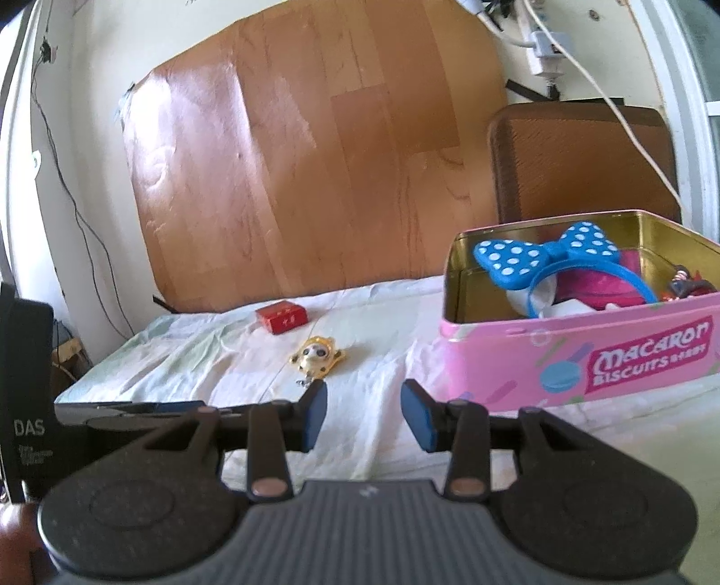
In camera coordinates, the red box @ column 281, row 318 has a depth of 448 millimeters.
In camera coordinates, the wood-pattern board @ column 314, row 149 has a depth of 482 millimeters.
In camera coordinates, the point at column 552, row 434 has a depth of 75 millimeters.
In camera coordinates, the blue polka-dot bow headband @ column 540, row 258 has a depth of 285 millimeters.
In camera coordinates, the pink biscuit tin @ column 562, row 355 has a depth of 185 millimeters.
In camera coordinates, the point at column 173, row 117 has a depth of 499 millimeters.
